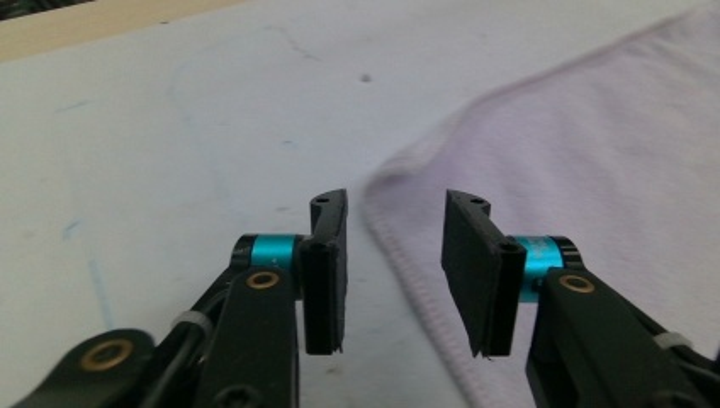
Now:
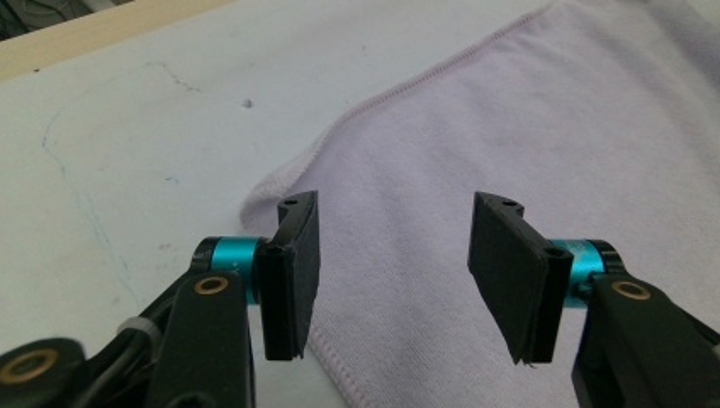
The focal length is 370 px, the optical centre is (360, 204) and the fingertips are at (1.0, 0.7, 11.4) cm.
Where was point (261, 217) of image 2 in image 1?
[383, 194]
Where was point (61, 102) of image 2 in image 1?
[186, 55]
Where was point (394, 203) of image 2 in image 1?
[519, 199]
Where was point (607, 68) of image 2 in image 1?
out of view
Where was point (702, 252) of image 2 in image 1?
out of view
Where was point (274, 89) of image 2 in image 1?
[392, 66]
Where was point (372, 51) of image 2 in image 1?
[492, 40]
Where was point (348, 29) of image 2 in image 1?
[468, 15]
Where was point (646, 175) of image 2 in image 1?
out of view
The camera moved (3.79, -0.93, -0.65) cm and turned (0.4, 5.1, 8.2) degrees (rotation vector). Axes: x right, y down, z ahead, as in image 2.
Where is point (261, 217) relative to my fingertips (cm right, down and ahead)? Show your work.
Same point in image 1: (383, 194)
Lens distortion: small
Corrected for the turn = (383, 194) rotated by (-0.4, -5.1, -8.2) degrees = (349, 196)
Shift in x = 349 - 261 = 88 px
Pixels from centre = 349 - 360 = -11 px
Depth = (focal length * move right - pixels from centre * move ahead) / shift = (370 * 3.79 - (-11) * (-0.65)) / 88 = (1402.3 - 7.15) / 88 = 1395.15 / 88 = 15.9 cm
Right of the camera = (x - centre x) * depth / focal length = (261 - 360) * 15.9 / 370 = -4.3 cm
Down from the camera = (y - centre y) * depth / focal length = (217 - 204) * 15.9 / 370 = 0.6 cm
Offset = (right, down, depth) - fingertips = (-4.3, 0.6, 15.9) - (1.0, 0.7, 11.4) = (-5.3, -0.1, 4.5) cm
Between the fingers? no
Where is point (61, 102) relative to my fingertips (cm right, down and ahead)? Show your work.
Same point in image 1: (186, 55)
Lens distortion: small
Corrected for the turn = (186, 55) rotated by (-0.4, -5.1, -8.2) degrees = (124, 81)
Shift in x = 124 - 61 = 63 px
Pixels from centre = 124 - 360 = -236 px
Depth = (focal length * move right - pixels from centre * move ahead) / shift = (370 * 3.79 - (-236) * (-0.65)) / 63 = (1402.3 - 153.4) / 63 = 1248.9 / 63 = 19.8 cm
Right of the camera ≈ -16.2 cm
Down from the camera ≈ -5.5 cm
Offset = (right, down, depth) - fingertips = (-16.2, -5.5, 19.8) - (1.0, 0.7, 11.4) = (-17.2, -6.2, 8.4) cm
Between the fingers? no
